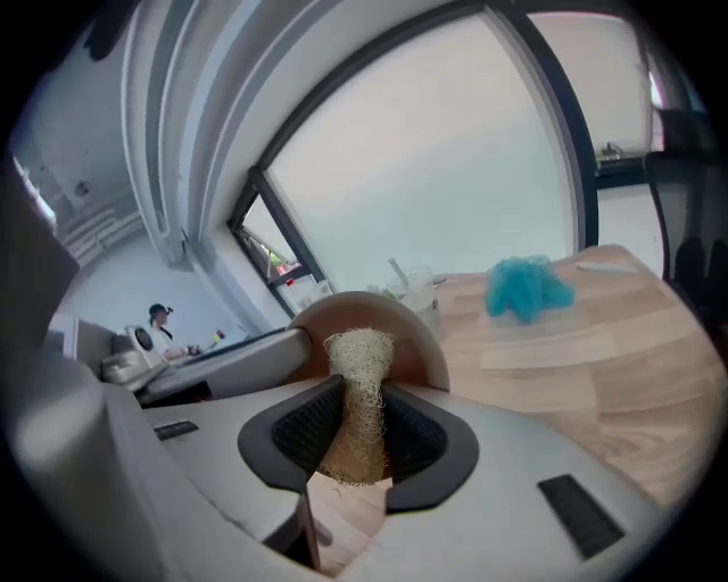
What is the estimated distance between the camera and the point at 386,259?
1.01 metres

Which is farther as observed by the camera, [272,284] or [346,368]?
[272,284]

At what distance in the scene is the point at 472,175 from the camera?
568 millimetres

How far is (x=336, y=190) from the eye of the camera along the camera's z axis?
2.902 ft

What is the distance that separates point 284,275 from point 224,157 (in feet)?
3.59

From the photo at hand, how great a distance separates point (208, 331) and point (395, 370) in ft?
9.01

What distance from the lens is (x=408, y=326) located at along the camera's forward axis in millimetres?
112

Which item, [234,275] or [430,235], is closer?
[430,235]

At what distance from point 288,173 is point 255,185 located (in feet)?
0.93

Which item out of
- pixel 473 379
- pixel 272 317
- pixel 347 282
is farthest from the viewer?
pixel 272 317

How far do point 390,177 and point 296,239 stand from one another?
777 mm

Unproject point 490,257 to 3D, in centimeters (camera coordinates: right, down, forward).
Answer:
(61.9, -15.2, 72.0)

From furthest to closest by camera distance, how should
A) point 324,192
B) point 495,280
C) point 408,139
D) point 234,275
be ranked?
point 234,275 > point 324,192 > point 408,139 > point 495,280

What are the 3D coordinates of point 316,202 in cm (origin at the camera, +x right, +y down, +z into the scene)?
(-29.5, -53.7, 98.9)

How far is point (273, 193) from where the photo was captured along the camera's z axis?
104.6 cm

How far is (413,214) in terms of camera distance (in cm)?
78.4

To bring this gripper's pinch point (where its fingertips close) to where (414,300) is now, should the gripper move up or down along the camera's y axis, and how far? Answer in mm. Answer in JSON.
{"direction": "up", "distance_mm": 31}

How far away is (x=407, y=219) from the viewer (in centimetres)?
81.4

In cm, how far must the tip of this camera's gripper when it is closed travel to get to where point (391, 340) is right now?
3.2

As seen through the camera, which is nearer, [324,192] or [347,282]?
[324,192]

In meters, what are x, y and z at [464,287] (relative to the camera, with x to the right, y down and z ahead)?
(0.287, -0.004, 0.449)

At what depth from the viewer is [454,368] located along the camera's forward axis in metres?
0.27

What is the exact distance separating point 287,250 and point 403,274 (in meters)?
1.48

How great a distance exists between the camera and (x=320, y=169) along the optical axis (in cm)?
84.9

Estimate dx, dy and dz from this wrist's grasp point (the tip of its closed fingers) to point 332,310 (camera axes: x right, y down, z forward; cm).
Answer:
(-1.5, -3.7, 1.2)

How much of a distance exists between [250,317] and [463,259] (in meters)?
2.50

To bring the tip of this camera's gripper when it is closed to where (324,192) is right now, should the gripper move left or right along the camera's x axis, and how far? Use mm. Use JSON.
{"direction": "left", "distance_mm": 224}
